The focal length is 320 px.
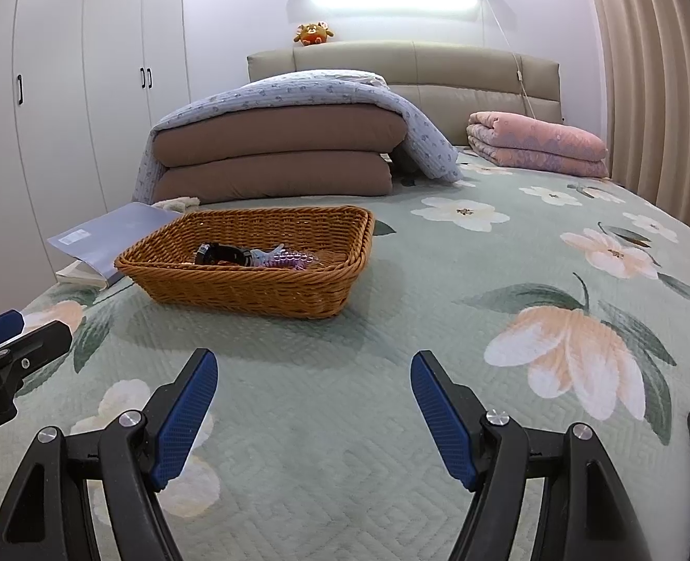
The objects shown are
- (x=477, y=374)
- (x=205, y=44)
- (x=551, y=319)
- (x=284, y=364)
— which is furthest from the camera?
(x=205, y=44)

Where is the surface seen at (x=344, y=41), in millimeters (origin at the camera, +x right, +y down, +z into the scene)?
(33, -1398, 1497)

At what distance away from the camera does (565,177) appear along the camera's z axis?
3.206ft

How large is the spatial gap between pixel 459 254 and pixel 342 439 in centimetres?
30.8

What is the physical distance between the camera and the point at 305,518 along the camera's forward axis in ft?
0.461

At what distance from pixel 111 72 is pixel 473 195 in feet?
5.425

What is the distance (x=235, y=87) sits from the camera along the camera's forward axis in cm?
167.3

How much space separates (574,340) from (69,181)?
61.63 inches

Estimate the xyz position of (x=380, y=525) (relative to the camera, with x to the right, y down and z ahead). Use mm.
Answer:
(23, 133, 136)

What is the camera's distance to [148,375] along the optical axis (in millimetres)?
233

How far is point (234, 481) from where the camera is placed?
6.25 inches

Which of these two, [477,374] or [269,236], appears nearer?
[477,374]

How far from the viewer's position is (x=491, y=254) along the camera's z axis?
1.351 ft

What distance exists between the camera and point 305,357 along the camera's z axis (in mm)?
259

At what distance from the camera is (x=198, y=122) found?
639mm

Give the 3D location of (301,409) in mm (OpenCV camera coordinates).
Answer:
(-29, 91, 212)

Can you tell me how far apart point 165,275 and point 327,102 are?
0.555 m

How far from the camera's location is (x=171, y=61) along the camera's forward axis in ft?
4.668

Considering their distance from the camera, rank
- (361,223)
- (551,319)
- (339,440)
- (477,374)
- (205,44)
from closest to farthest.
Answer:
(339,440), (477,374), (551,319), (361,223), (205,44)

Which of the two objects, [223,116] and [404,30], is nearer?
[223,116]

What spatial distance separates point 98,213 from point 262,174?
3.303ft

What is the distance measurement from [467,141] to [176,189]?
1.476 meters

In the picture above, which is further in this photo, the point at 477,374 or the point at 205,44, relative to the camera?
the point at 205,44
